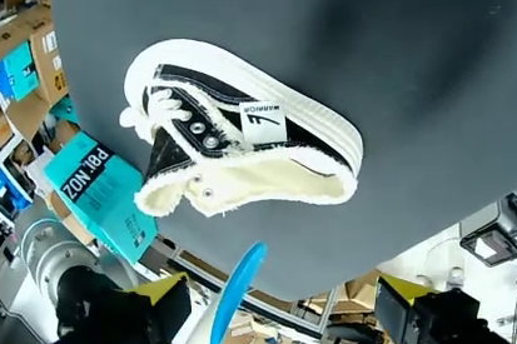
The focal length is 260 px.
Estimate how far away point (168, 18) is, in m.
0.213
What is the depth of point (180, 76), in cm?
21.2
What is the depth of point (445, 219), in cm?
26.0
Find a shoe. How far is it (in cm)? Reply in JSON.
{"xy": [238, 140], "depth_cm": 19.4}
